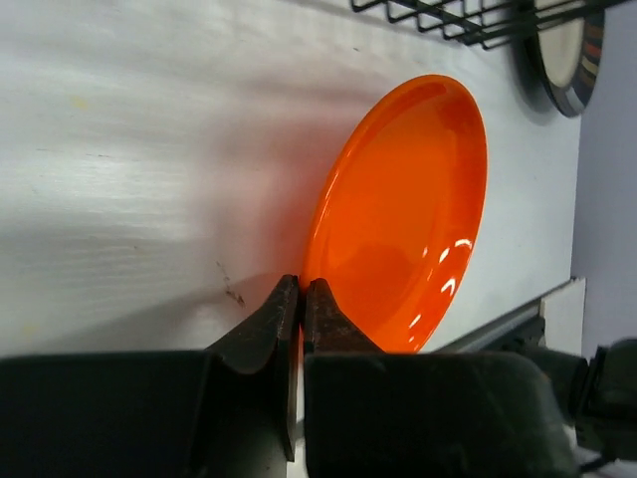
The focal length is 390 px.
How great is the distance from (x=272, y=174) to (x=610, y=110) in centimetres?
57.8

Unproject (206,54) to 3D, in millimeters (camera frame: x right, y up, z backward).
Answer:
(-44, 74, -149)

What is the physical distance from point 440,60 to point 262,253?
0.638ft

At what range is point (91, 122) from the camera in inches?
4.87

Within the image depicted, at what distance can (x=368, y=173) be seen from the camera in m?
0.19

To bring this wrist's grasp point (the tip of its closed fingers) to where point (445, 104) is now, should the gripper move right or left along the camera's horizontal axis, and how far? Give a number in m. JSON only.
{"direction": "right", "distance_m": 0.065}

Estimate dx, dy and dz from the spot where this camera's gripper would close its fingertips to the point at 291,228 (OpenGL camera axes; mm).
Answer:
(-9, 24, -37)

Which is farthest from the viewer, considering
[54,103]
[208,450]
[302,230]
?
[302,230]

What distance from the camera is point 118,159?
0.13 metres

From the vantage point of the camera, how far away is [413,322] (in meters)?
0.23

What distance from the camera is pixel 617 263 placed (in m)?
0.55

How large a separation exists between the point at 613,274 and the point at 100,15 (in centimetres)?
66.1

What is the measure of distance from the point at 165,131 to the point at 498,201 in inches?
11.95

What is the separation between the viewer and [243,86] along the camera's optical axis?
0.16m

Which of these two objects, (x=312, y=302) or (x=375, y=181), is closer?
(x=312, y=302)

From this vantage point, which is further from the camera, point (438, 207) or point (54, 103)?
point (438, 207)

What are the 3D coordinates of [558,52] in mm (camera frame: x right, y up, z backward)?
(233, 189, -378)

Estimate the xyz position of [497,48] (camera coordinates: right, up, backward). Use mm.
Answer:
(150, 167, -328)

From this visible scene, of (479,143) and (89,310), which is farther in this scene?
(479,143)

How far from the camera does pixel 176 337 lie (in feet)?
0.49

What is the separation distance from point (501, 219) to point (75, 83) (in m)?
0.34

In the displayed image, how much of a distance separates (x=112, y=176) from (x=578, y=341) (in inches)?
25.78

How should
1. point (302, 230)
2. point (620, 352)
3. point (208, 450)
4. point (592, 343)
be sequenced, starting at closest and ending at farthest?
point (208, 450), point (302, 230), point (620, 352), point (592, 343)

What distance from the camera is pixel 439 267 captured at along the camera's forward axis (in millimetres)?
239

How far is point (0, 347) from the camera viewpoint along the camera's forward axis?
112 mm

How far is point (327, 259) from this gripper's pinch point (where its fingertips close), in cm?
3.5

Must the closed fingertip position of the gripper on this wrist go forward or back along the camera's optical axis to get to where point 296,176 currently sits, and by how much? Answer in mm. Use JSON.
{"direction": "forward", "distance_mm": 37}
